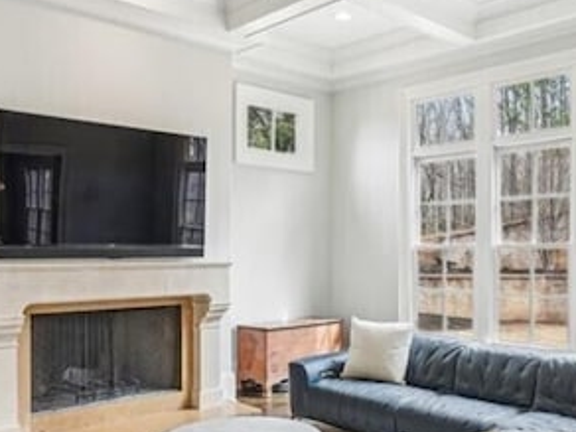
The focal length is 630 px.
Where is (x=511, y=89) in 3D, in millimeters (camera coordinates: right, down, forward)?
(1970, -1105, 5398)

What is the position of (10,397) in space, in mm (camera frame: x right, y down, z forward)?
(-1825, 1213, 4386)

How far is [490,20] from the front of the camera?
17.0 feet

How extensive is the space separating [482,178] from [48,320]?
3729mm

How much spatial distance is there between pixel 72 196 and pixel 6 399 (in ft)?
4.69

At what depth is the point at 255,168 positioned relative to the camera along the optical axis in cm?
626

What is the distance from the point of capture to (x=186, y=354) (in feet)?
17.5

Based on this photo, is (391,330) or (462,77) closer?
(391,330)

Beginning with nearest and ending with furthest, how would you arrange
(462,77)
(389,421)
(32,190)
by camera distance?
(389,421) < (32,190) < (462,77)

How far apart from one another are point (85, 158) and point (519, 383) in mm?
3381

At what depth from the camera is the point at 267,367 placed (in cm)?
564

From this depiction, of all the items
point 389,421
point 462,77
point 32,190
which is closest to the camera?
point 389,421

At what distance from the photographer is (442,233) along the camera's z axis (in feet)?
19.4

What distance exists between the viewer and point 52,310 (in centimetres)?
460

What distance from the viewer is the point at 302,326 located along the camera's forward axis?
19.4 feet

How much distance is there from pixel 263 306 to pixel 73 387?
195 cm

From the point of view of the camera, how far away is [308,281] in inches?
262

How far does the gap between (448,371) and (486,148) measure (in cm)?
222

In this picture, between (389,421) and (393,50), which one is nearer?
(389,421)

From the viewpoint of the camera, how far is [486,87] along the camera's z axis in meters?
5.54

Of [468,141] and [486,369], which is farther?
[468,141]

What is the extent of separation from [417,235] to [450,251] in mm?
408

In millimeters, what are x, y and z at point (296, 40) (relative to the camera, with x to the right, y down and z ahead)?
(106, -1694, 6183)
